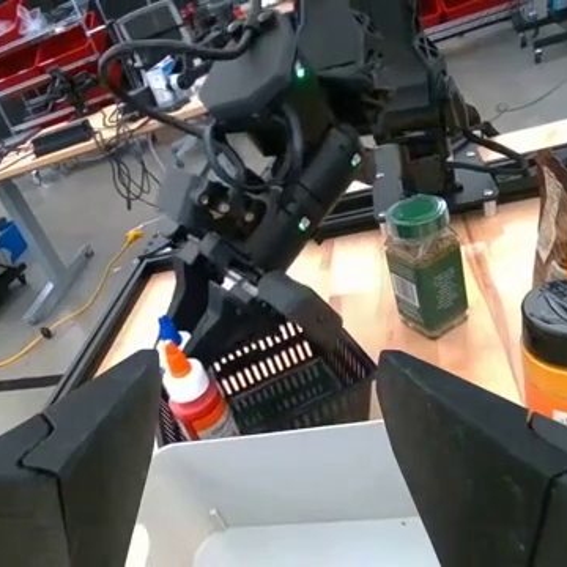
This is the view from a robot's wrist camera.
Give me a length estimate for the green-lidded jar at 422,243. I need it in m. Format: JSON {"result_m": 0.114}
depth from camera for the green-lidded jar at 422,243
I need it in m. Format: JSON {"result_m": 0.372}
